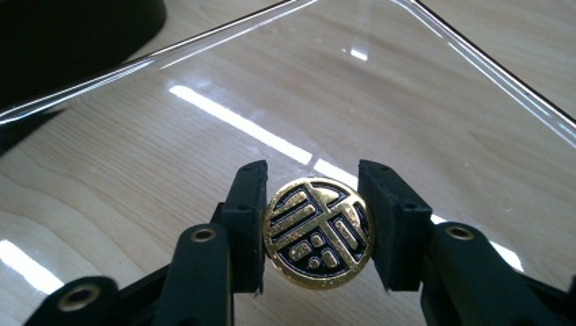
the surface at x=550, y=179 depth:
0.169 m
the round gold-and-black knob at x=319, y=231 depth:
0.082 m
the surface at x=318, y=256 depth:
0.079 m
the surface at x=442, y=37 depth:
0.226 m
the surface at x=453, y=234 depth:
0.068 m
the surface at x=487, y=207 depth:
0.160 m
